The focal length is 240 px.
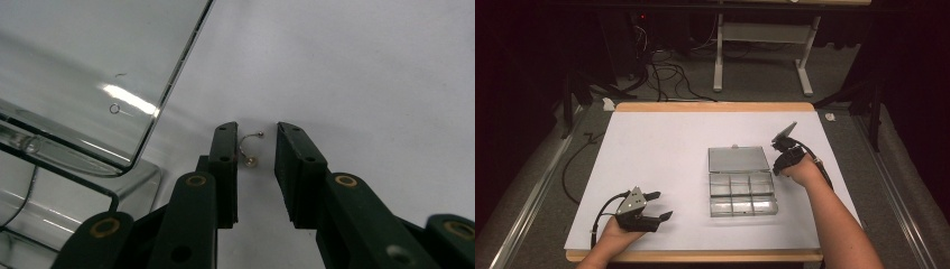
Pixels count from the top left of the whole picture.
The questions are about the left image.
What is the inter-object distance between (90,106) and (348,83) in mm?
117

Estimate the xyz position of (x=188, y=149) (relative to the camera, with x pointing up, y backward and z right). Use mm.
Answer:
(-7, -113, -22)

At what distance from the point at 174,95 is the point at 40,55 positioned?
6.5 centimetres

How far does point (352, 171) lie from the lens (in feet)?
0.36

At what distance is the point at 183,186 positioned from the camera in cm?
6.5

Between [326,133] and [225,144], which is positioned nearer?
[225,144]

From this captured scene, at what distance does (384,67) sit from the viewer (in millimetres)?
101

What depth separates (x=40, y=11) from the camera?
0.11 meters

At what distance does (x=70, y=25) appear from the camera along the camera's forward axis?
4.25 inches

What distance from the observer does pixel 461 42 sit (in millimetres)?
97

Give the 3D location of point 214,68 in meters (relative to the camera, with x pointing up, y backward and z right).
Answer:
(0.028, -0.106, -0.010)

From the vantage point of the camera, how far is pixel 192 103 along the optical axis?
10.9cm

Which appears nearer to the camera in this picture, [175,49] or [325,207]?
[325,207]

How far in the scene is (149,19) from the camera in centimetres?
10.5

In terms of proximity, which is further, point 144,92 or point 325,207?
point 144,92

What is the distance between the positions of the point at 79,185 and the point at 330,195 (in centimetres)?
11.8

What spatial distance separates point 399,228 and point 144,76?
0.11 metres
